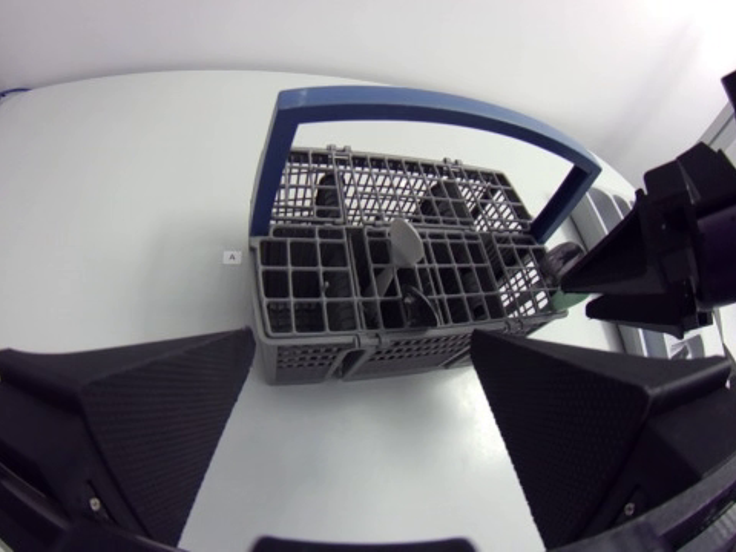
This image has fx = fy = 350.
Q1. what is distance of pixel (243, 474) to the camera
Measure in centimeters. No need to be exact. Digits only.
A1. 22

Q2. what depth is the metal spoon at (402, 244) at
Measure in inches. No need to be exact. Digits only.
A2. 8

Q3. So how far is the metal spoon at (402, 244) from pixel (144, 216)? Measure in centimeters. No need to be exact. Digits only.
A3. 28

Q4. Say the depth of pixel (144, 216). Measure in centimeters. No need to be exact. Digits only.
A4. 31

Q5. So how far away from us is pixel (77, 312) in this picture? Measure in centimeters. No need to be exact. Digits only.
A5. 24

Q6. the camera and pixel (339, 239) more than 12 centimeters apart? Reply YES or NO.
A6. YES

